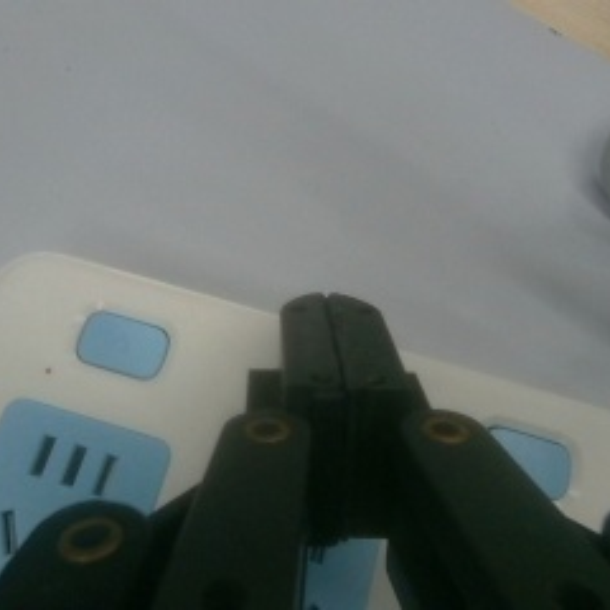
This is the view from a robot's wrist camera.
Input: If this photo were printed on thin paper and viewed from the front, which side would the power strip be on, left or right?
[A] right
[B] left
Output: [B] left
Input: Suppose the arm on whichever side of the frame is closer handles the power strip. Is that the right-side arm?
[A] yes
[B] no
Output: [B] no
